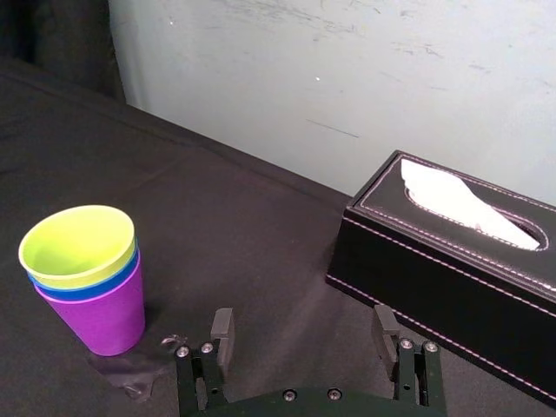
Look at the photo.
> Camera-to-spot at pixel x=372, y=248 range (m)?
0.280 metres.
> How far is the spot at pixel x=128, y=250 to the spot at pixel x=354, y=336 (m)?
Roughly 0.197 metres in a straight line.
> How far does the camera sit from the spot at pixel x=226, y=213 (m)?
I'd estimate 0.401 metres.
